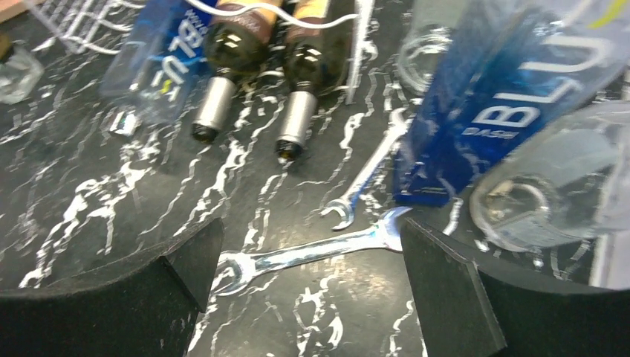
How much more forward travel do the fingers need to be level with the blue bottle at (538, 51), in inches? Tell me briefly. Approximately 2.1 inches.
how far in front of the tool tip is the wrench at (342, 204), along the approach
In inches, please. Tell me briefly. About 4.8 inches along the axis.
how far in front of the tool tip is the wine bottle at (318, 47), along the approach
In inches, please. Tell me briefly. 9.6 inches along the approach axis.
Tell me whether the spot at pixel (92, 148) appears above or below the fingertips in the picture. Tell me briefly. The spot at pixel (92, 148) appears above the fingertips in the picture.
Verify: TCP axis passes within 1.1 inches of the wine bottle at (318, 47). No.
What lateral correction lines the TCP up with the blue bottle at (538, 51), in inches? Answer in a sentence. I'd say 4.1 inches to the right.
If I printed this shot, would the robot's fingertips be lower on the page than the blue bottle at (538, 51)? Yes.
